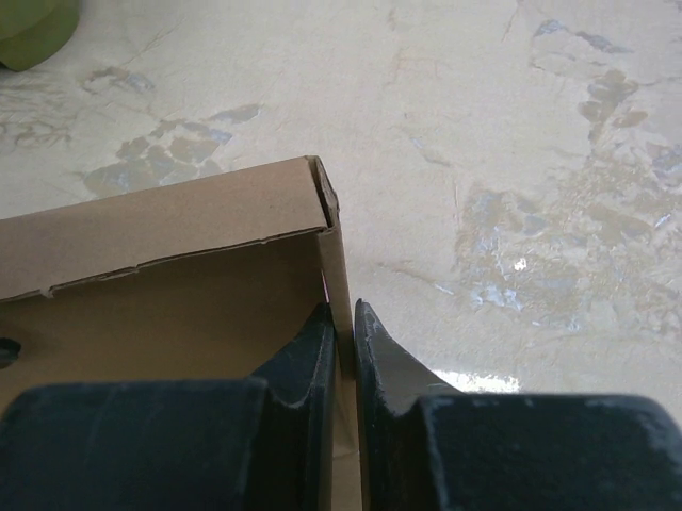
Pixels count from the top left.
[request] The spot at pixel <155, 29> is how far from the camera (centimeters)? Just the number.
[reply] 29.9
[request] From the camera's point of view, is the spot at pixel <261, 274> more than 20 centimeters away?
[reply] no
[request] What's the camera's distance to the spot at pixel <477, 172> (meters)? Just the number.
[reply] 0.264
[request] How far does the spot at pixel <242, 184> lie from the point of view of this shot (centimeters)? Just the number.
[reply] 10.5
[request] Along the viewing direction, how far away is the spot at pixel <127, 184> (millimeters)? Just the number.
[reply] 249
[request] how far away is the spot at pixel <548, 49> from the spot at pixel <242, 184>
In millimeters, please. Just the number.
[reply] 303
